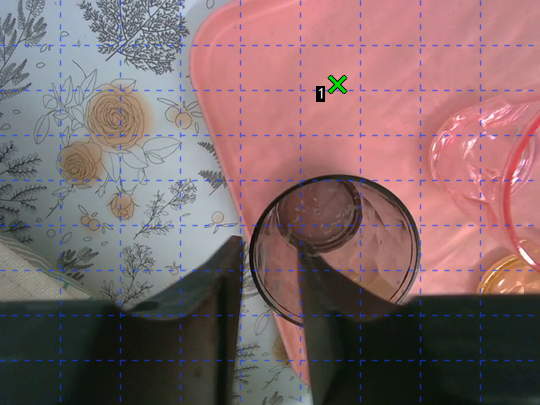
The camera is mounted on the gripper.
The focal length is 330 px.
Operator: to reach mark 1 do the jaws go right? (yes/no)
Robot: Yes.
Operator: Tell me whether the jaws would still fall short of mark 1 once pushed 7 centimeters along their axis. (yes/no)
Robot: Yes.
